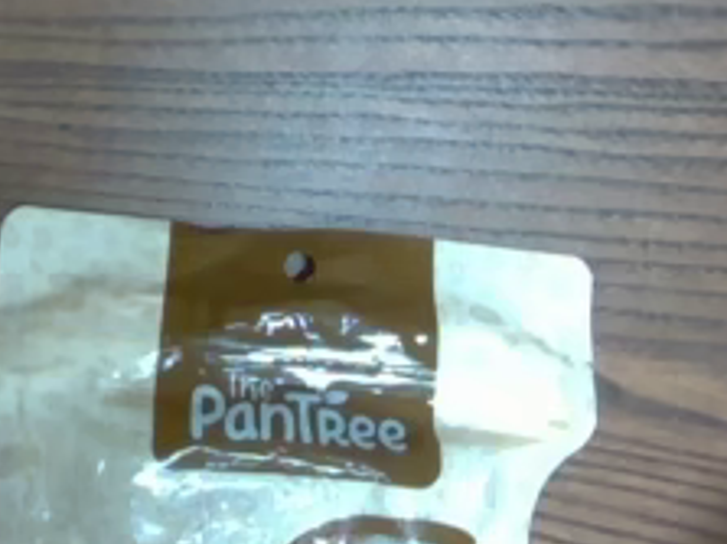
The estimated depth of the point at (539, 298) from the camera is 0.293 meters.
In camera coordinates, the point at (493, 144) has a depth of 0.288 meters.
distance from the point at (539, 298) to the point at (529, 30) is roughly 0.070 meters
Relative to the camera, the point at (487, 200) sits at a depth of 0.289 meters.
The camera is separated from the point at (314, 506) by 0.258 meters.
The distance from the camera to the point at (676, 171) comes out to 0.299 meters.
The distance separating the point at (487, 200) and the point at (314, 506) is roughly 0.092 meters.
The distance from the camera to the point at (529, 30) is 0.287 meters.
